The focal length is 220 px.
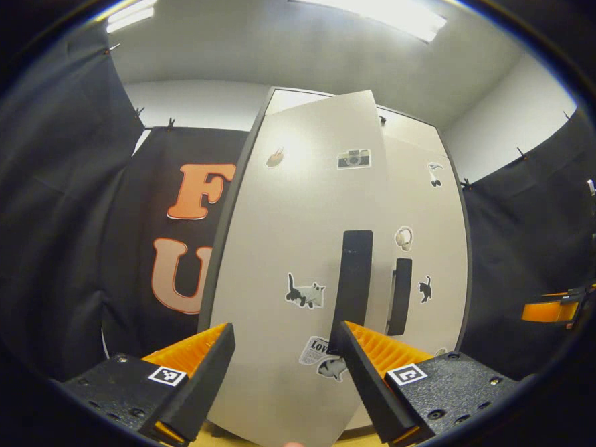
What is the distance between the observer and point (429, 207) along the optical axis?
0.380 m

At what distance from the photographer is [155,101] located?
1386 mm

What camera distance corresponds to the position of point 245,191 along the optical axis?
1.133ft

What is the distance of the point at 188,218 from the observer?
2.510 ft

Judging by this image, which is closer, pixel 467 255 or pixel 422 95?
pixel 467 255

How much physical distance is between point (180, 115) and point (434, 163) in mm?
1791

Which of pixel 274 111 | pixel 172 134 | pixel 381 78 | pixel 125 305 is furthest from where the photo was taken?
pixel 381 78

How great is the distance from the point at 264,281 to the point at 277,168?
0.208 meters

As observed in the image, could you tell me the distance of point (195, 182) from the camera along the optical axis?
0.817 meters

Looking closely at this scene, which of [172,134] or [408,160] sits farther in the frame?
[172,134]

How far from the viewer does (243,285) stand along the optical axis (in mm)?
285

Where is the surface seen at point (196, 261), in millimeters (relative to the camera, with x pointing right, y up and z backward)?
(-381, -166, -729)

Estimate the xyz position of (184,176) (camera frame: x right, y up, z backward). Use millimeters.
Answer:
(-486, 228, -811)

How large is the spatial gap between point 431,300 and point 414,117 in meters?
0.566

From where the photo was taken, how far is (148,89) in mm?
1420

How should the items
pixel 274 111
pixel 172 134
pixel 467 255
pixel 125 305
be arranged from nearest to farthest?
pixel 467 255 → pixel 274 111 → pixel 125 305 → pixel 172 134

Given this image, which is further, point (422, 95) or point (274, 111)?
point (422, 95)

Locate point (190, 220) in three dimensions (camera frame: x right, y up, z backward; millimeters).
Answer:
(-420, 13, -766)

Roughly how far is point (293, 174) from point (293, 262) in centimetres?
15.8

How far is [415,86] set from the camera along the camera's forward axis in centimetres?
140.8

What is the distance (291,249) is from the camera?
293mm

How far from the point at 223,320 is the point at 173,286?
1.820 ft

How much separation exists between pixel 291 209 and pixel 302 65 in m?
1.993
